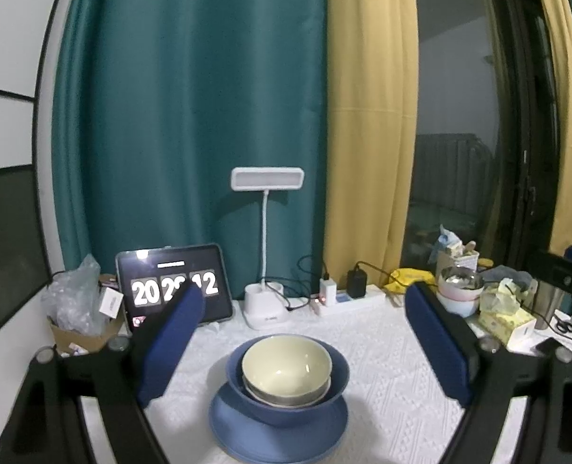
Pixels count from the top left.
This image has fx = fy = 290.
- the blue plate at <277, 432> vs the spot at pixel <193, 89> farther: The spot at pixel <193, 89>
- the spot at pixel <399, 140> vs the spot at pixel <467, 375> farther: The spot at pixel <399, 140>
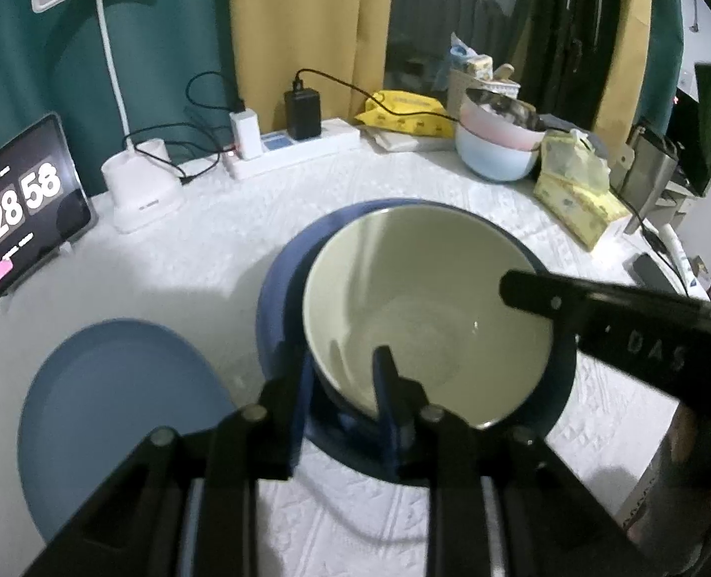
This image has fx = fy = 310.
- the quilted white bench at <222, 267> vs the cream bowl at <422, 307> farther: The quilted white bench
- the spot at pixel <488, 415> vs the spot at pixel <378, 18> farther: The spot at pixel <378, 18>
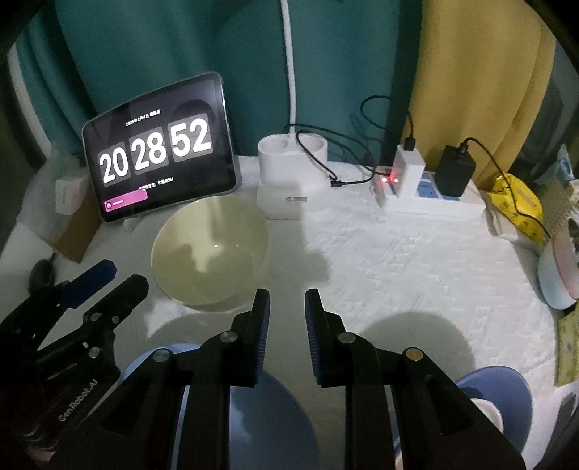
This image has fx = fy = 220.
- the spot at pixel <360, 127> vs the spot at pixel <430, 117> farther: The spot at pixel <360, 127>
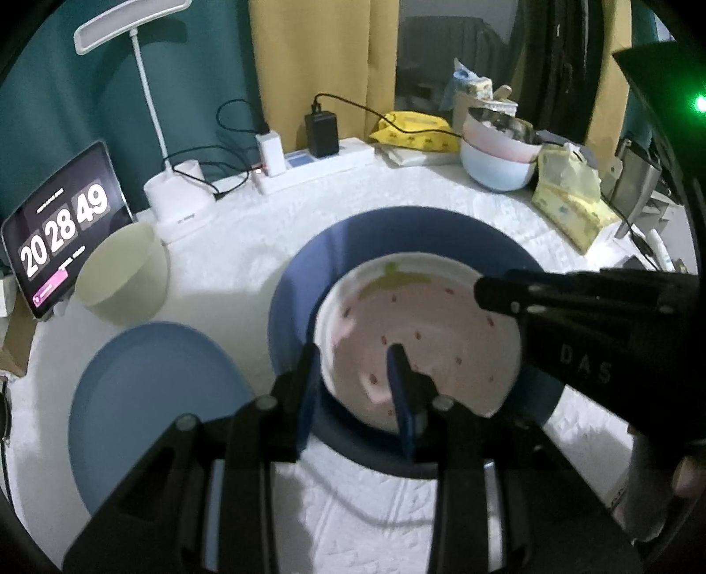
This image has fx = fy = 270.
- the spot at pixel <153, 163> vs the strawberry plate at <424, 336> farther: The spot at pixel <153, 163>
